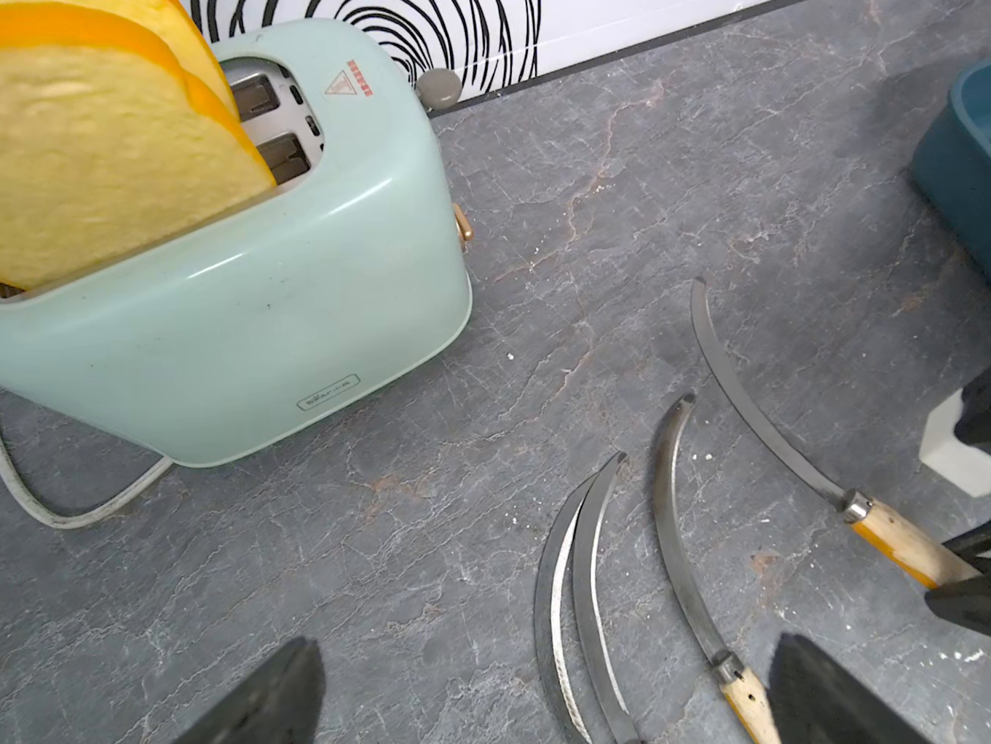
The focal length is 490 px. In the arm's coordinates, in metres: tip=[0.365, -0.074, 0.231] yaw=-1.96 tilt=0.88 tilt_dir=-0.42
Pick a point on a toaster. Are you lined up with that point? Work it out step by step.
Toaster: at (206, 344)
Where the gripper would land, going straight down: (532, 619)
Error right in the picture ≈ -0.151 m
Error up in the picture ≈ 0.111 m
Picture right, in the arm's axes = (cos(yaw), sin(yaw)) = (cos(-1.96), sin(-1.96)) = (-0.379, -0.925)
Picture up, in the arm's axes = (-sin(yaw), cos(yaw)) = (0.925, -0.379)
Move = error right · picture right + error up · picture up = -0.151 · (-0.379, -0.925) + 0.111 · (0.925, -0.379) = (0.160, 0.098) m
Goal = tip + move = (0.365, -0.074) + (0.160, 0.098) = (0.525, 0.024) m
Length of the move = √(0.160² + 0.098²) = 0.188 m
Lined up (within 0.02 m)? 0.188 ≥ 0.02, so no
